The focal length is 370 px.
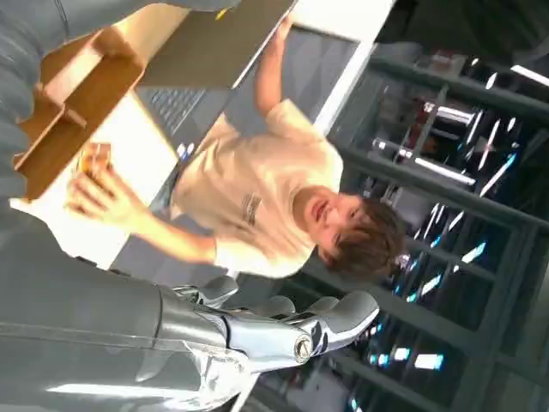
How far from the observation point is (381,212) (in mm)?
874

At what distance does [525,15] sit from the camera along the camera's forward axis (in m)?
0.80

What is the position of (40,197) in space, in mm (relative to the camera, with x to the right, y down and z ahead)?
(-234, -8, 369)

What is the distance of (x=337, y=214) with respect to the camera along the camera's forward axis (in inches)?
35.29

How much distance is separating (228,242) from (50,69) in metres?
0.62

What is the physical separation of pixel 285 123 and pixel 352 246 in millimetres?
445

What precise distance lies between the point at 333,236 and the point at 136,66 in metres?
0.60

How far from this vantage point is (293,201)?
103.5 centimetres

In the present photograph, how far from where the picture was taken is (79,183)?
1.826 ft

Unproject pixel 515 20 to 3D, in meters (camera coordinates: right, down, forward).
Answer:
(0.527, -0.408, 0.805)

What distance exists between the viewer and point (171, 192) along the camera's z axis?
1.17 m

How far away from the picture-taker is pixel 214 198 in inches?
44.35

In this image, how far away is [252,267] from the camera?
0.99 metres

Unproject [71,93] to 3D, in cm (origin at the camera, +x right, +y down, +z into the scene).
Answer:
(-23.6, -13.0, 43.0)

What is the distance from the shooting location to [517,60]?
0.85 meters

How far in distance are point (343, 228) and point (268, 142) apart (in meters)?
0.41
